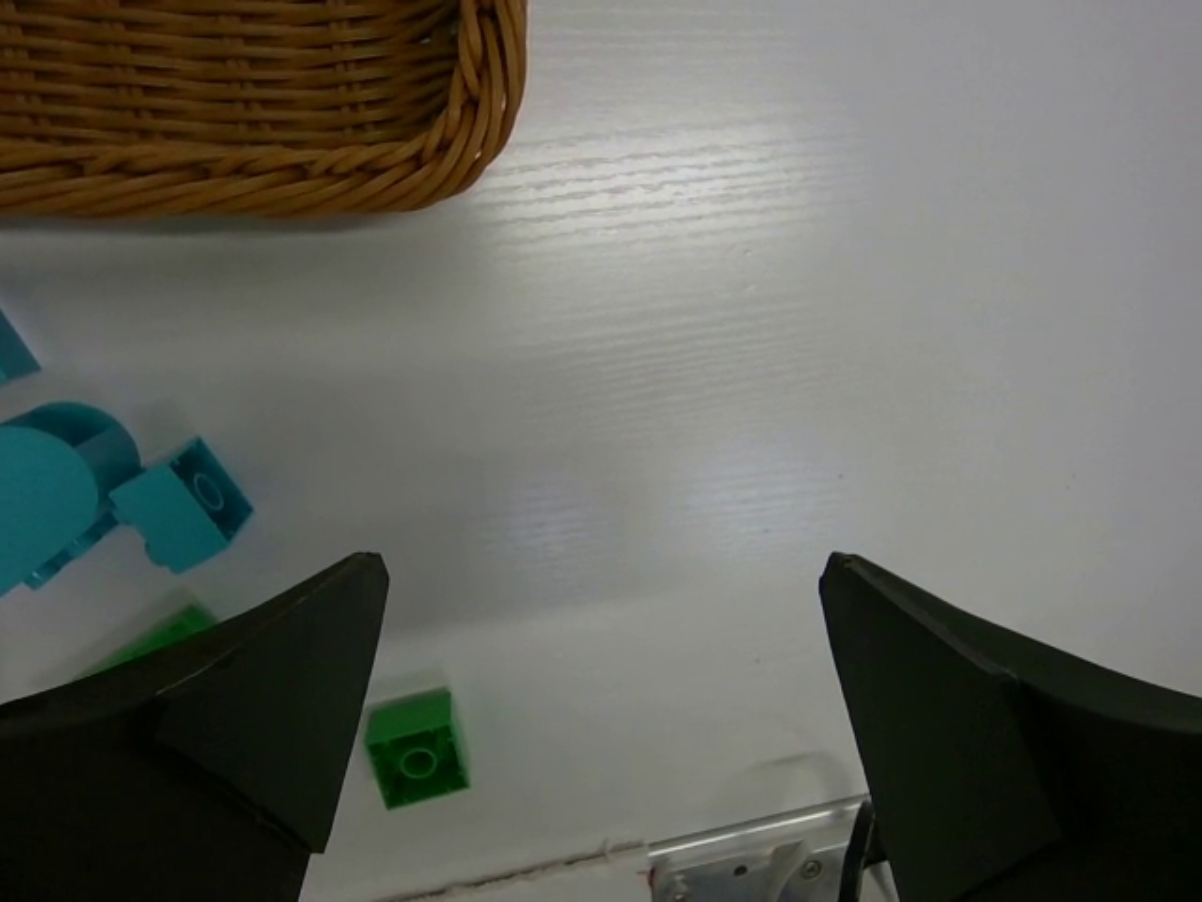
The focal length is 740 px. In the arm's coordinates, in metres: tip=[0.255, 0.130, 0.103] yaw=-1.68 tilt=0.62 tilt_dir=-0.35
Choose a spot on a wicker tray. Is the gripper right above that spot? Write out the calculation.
Wicker tray: at (147, 108)
Where the gripper would land: (547, 435)
Error right in the picture ≈ -0.112 m
Error up in the picture ≈ 0.103 m
Picture right, in the arm's axes = (cos(yaw), sin(yaw)) = (cos(-1.68), sin(-1.68)) = (-0.109, -0.994)
Picture up, in the arm's axes = (-sin(yaw), cos(yaw)) = (0.994, -0.109)
Move = error right × picture right + error up × picture up = -0.112 × (-0.109, -0.994) + 0.103 × (0.994, -0.109) = (0.115, 0.100) m
Target = tip + move = (0.255, 0.130) + (0.115, 0.100) = (0.370, 0.230) m
Distance to move = √(0.115² + 0.100²) = 0.152 m
Lined up (within 0.02 m)? 0.152 ≥ 0.02, so no
